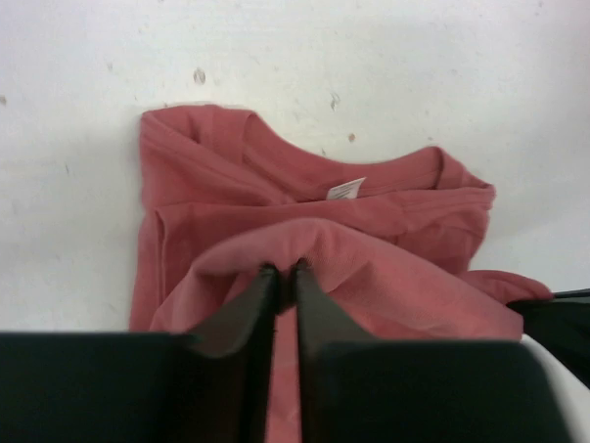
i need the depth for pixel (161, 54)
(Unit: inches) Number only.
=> 8.4
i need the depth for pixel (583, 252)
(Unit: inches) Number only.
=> 15.3
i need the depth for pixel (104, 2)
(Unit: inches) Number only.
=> 7.8
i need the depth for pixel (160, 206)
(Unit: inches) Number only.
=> 8.1
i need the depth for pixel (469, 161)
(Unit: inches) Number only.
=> 12.2
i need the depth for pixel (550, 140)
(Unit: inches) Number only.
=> 13.7
